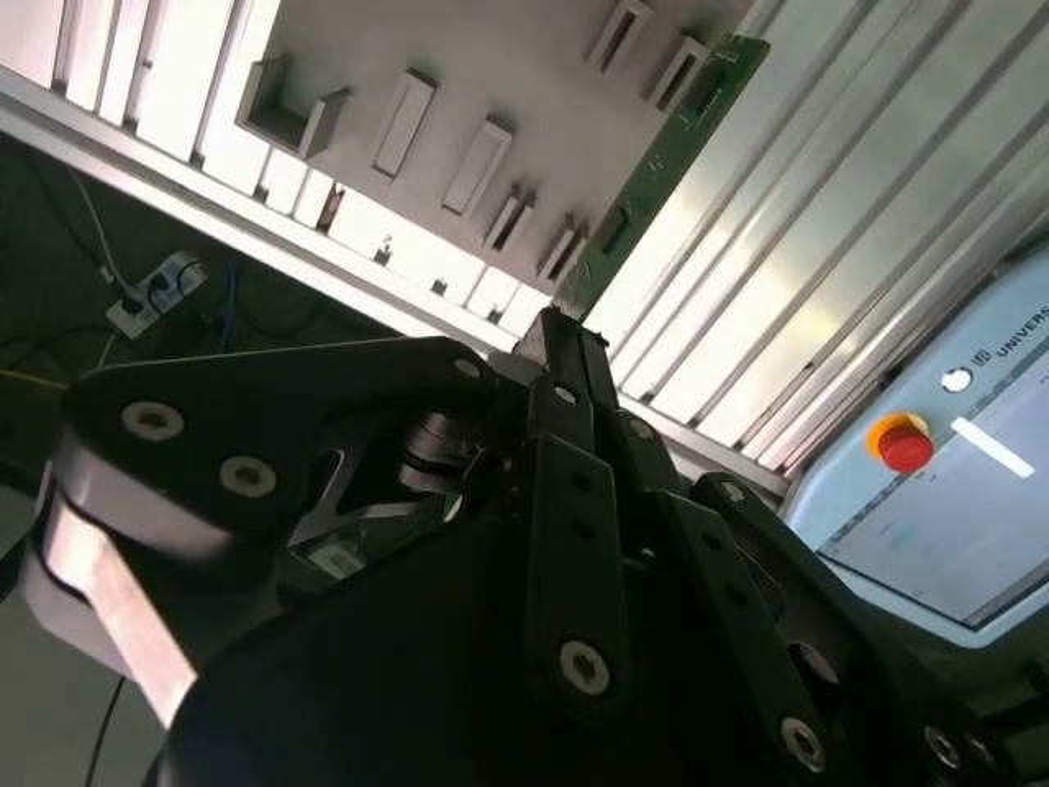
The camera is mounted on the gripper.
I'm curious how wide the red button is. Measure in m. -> 0.030
